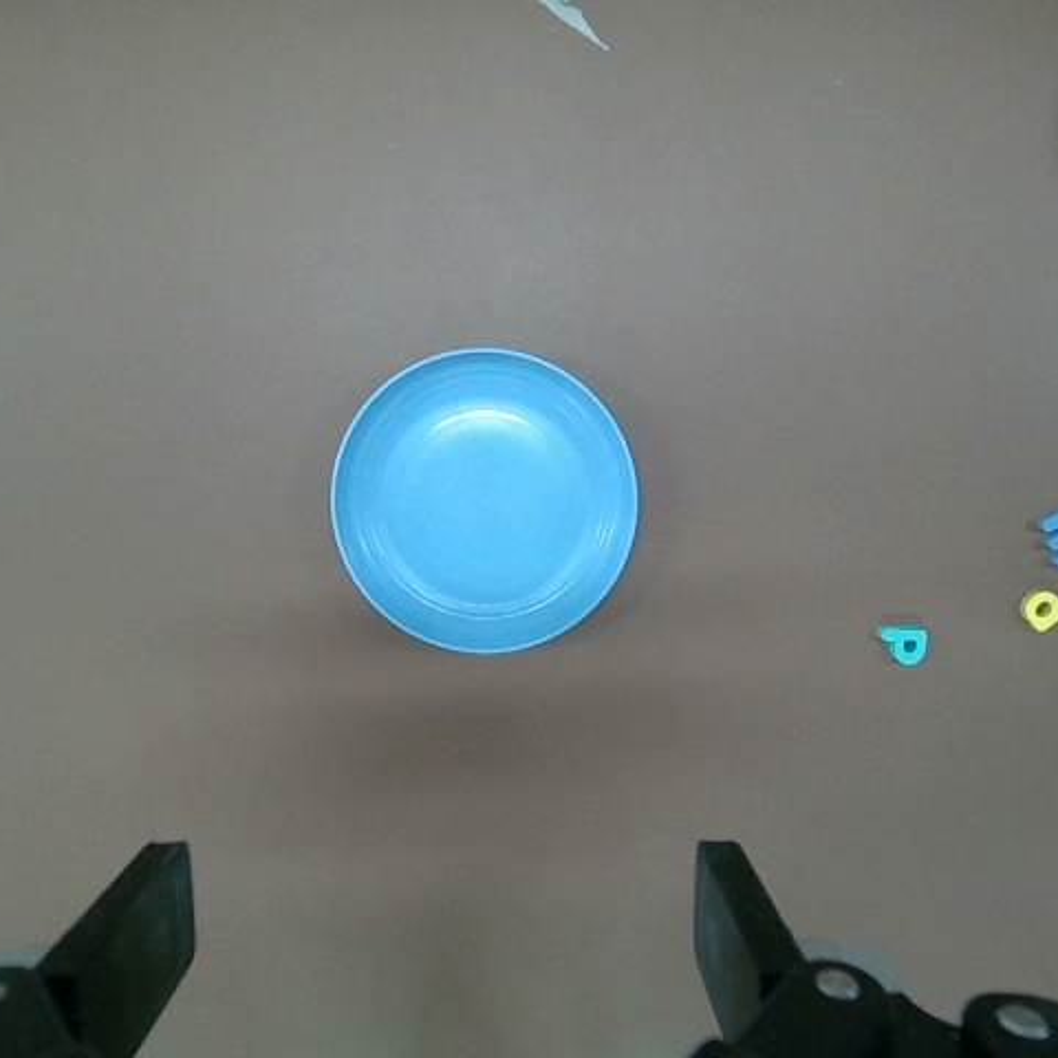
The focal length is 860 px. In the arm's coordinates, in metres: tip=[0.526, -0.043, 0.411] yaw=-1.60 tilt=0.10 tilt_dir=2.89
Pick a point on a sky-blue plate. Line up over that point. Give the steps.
Sky-blue plate: pixel (488, 499)
Spot straight below the gripper: (497, 520)
Error right in the picture ~ -0.006 m
Error up in the picture ~ 0.014 m
Picture right, in the arm's axes = (cos(yaw), sin(yaw)) = (cos(-1.60), sin(-1.60)) = (-0.029, -1.000)
Picture up, in the arm's axes = (-sin(yaw), cos(yaw)) = (1.000, -0.029)
Move = error right * picture right + error up * picture up = -0.006 * (-0.029, -1.000) + 0.014 * (1.000, -0.029) = (0.014, 0.006) m
Goal = tip + move = (0.526, -0.043) + (0.014, 0.006) = (0.540, -0.037) m
Distance to move = sqrt(0.014**2 + 0.006**2) = 0.015 m
Lined up already (within 0.02 m)? 0.015 < 0.02, so yes
